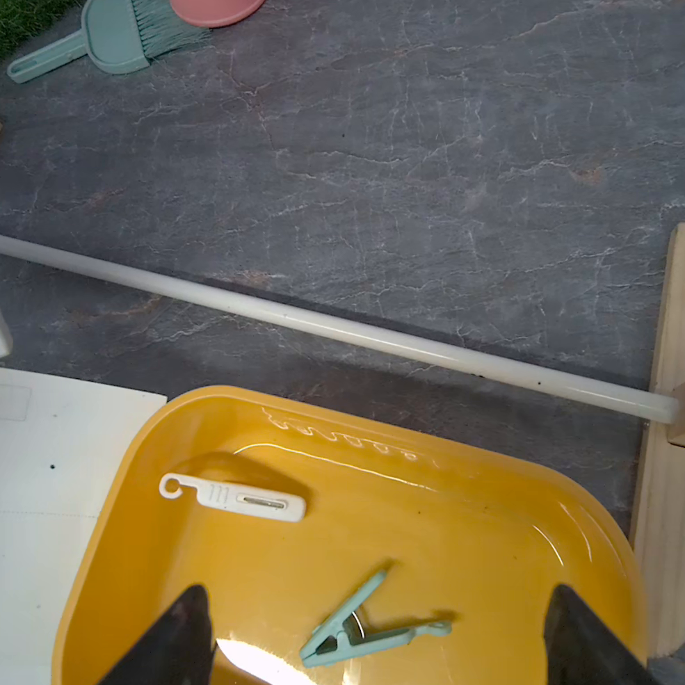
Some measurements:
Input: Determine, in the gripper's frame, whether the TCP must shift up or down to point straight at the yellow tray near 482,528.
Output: Down.
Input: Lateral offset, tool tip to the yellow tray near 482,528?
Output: Right by 59 mm.
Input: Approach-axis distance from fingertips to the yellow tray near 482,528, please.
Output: About 127 mm.
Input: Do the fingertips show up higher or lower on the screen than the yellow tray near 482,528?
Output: Lower.
